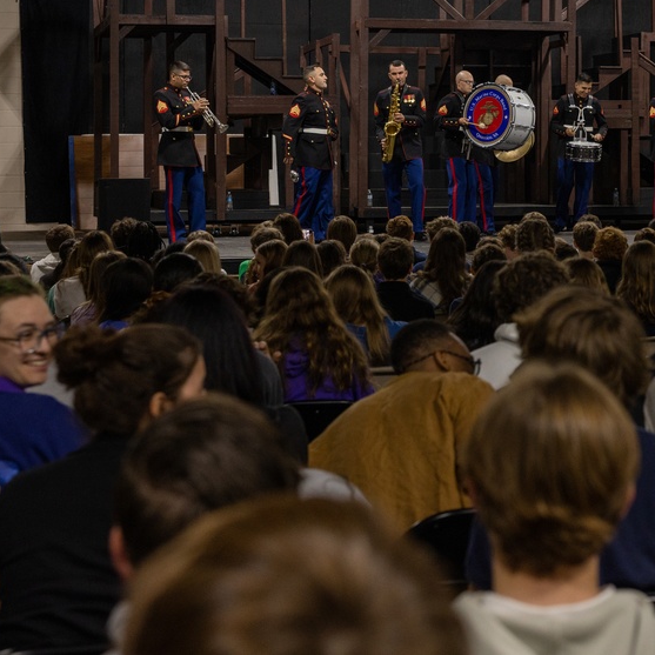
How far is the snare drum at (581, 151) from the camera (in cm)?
1425.0
